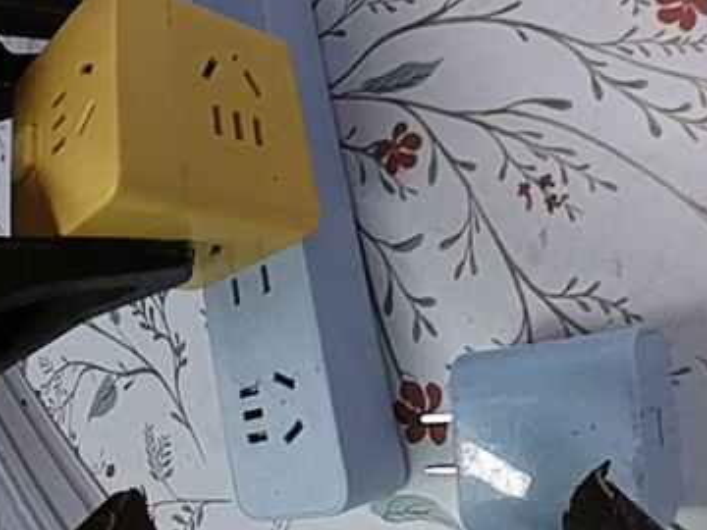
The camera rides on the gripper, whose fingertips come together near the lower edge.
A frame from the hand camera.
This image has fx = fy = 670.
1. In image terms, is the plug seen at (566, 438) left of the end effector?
No.
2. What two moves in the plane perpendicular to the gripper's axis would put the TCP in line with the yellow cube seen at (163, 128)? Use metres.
To center the yellow cube seen at (163, 128) on the tool axis, the gripper moves 0.041 metres to the left and 0.039 metres up.
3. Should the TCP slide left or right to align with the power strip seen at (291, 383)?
Left!
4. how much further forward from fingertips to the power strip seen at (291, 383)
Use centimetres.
The power strip seen at (291, 383) is 6.6 centimetres ahead.
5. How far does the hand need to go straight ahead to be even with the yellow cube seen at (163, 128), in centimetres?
6.8 centimetres in the pointing direction.
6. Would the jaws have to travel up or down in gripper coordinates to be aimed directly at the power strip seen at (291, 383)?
To aim directly at the power strip seen at (291, 383), the end effector must shift, in its own frame, down.
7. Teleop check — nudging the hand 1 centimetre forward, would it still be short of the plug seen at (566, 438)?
Yes.
